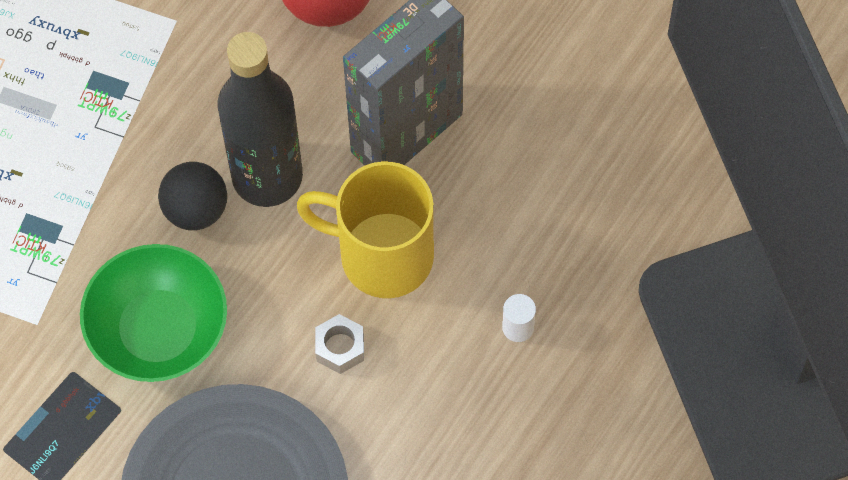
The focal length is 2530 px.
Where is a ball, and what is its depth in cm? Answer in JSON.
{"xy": [192, 196], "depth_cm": 205.5}
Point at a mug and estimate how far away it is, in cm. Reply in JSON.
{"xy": [380, 220], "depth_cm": 210.0}
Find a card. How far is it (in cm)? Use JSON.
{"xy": [62, 429], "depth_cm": 203.6}
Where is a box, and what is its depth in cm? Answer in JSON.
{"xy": [405, 82], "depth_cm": 198.3}
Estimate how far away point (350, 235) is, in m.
1.987
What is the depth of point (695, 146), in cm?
212.7
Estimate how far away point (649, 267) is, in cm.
207.6
